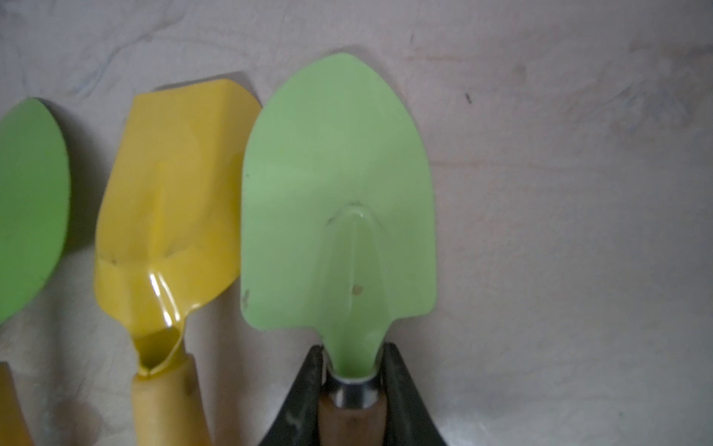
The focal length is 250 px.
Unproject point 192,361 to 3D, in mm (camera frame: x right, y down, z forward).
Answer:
(-56, 44, 85)

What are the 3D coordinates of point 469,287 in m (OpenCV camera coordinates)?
(0.046, 0.024, 0.103)

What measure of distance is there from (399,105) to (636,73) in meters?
0.100

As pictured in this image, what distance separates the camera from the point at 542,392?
9.9 cm

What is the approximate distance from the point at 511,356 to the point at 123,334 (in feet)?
0.535

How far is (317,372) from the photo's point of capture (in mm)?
81

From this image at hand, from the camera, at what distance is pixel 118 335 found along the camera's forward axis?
10.8cm

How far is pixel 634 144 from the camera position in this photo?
10.4 centimetres

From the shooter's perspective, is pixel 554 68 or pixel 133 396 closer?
pixel 133 396

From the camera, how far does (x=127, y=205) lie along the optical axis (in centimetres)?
8.7

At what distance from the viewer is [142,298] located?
3.16 inches

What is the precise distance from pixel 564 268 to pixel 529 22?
9.8cm

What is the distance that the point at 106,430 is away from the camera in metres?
0.105

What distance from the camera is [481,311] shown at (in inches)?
4.01

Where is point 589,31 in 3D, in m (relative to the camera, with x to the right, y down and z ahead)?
(0.099, -0.076, 0.108)

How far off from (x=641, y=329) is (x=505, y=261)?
0.055 m

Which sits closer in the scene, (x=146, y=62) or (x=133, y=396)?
(x=133, y=396)

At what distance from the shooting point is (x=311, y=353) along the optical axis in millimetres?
88

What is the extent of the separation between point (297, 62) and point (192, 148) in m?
0.059

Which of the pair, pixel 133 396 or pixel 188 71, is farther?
pixel 188 71
